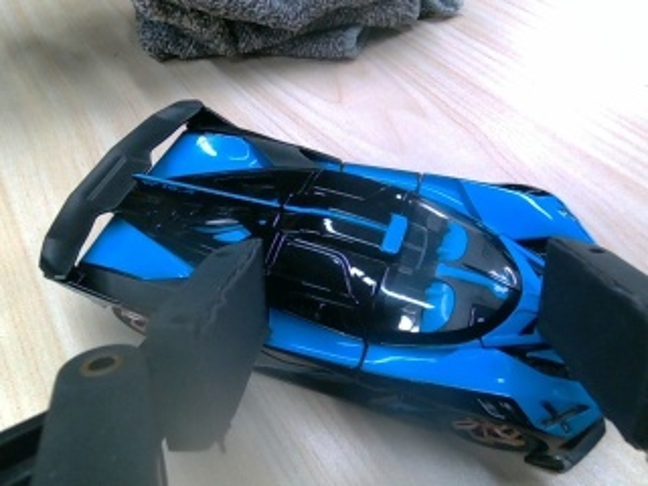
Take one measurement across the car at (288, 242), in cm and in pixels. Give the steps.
True size ≈ 12.5 cm
Endpoints: (90, 176), (535, 326)
Size in the image = √((535 − 90)² + (326 − 176)²) = 470 px
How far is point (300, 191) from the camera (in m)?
0.12
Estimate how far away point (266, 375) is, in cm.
12.0
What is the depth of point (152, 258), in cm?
11.2
